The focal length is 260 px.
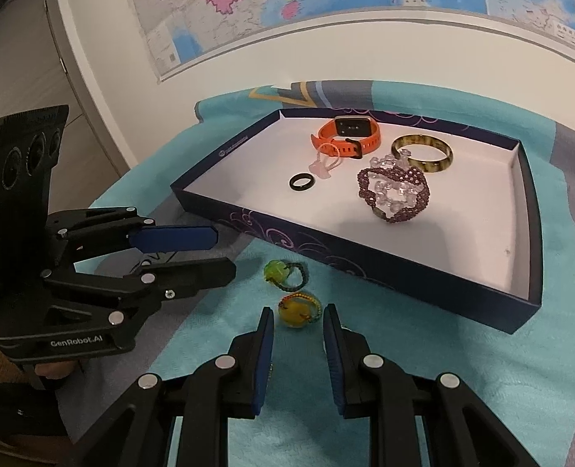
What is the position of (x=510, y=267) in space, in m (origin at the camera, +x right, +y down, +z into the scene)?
(0.140, 0.018, 0.114)

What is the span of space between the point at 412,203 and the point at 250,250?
12.3 cm

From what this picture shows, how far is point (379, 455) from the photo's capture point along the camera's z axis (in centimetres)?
3.8

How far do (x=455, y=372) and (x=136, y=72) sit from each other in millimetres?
1018

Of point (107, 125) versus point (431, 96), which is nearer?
point (431, 96)

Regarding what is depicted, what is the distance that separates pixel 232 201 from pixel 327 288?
133 mm

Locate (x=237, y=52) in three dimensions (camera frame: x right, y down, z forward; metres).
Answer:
(-0.099, -0.351, 0.395)

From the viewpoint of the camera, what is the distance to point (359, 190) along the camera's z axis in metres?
0.199

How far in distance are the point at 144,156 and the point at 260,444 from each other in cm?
130.5

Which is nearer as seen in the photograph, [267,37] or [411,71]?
[411,71]

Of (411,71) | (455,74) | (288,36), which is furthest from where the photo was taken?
(288,36)

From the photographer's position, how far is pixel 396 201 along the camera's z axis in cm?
17.4

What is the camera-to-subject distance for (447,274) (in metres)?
0.095

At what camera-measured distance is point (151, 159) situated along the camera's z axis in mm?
431

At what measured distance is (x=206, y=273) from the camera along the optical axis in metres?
0.132

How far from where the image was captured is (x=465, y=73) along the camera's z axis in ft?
0.689

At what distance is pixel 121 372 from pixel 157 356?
0.124 ft

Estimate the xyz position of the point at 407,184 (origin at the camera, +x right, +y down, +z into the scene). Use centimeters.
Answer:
(8.9, -3.8, 17.4)

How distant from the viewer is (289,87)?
378mm

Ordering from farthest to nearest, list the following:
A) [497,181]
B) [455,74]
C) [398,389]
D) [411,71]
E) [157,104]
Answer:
[157,104] → [411,71] → [455,74] → [497,181] → [398,389]

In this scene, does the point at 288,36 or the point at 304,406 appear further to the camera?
the point at 288,36

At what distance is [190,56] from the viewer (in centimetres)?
46.4

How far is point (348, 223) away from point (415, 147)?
0.129m
